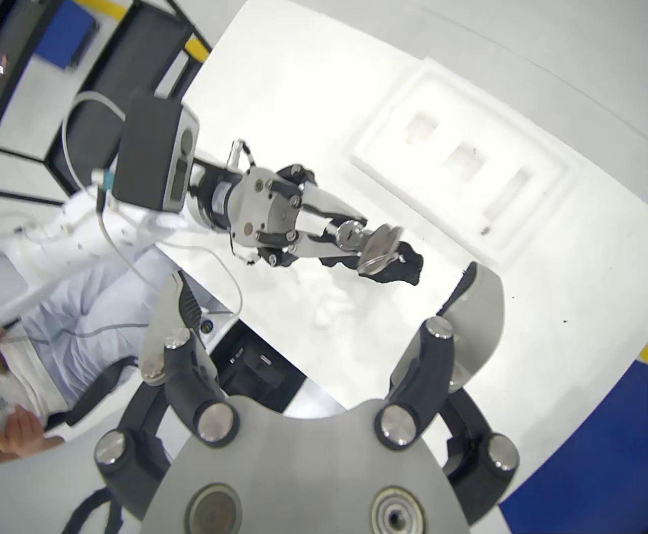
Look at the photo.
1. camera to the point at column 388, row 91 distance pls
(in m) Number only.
0.436
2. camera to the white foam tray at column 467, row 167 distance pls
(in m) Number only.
0.380
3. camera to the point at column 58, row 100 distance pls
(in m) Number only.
1.516
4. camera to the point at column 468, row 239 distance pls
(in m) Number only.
0.373
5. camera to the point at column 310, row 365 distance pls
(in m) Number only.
0.468
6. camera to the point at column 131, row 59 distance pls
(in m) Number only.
0.861
